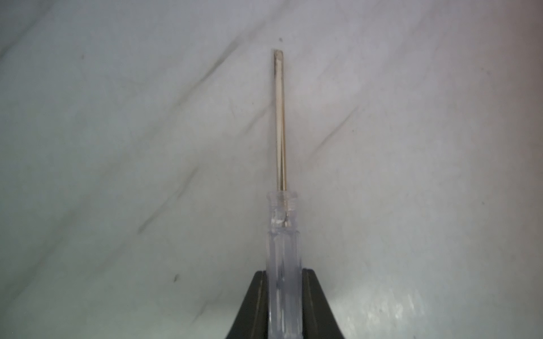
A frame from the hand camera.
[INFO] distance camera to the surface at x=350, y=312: 10 cm.
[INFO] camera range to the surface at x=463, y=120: 9 cm.
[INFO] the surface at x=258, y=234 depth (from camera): 10 cm.
